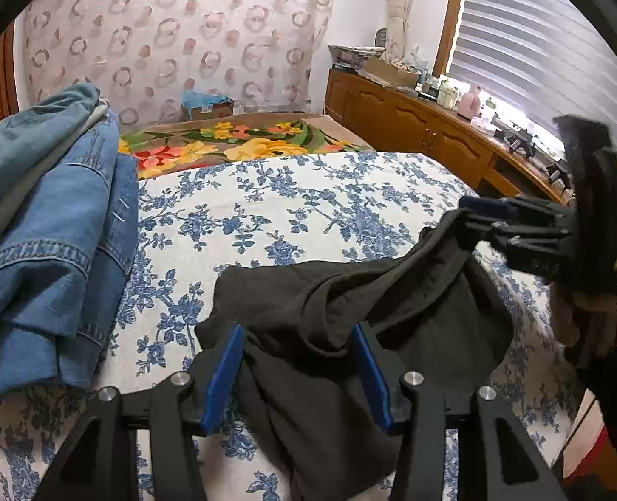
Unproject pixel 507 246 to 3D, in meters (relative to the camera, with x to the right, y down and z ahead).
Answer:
(0.128, -0.004, 0.132)

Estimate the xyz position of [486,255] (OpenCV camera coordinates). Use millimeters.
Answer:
(218, 4, 266)

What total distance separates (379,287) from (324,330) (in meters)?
0.044

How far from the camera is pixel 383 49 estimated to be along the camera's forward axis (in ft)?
5.098

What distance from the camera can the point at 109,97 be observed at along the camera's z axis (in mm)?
1166

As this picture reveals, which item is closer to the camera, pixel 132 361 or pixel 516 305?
pixel 132 361

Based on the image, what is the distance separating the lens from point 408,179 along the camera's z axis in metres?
0.353

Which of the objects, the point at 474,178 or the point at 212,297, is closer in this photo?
the point at 212,297

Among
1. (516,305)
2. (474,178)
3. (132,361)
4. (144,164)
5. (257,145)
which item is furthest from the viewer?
(474,178)

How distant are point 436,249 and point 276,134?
108.5cm

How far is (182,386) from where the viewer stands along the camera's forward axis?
65 mm

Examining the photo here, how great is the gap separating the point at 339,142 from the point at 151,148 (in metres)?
0.839

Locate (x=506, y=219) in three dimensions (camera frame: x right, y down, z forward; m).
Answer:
(0.187, -0.031, 0.194)

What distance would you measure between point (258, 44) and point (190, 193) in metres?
1.885

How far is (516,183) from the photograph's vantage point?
0.936 m

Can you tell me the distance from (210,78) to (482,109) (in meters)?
1.826

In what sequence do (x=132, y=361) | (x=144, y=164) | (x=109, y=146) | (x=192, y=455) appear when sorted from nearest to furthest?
(x=192, y=455), (x=132, y=361), (x=109, y=146), (x=144, y=164)

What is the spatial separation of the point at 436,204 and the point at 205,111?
166.7 centimetres

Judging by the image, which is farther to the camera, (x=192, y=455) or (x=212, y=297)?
(x=212, y=297)

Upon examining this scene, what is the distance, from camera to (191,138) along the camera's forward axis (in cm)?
98.3

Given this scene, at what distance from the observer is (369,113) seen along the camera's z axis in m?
1.652

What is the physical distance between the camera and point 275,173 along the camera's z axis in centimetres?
30.5

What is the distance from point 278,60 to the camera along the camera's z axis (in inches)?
62.61
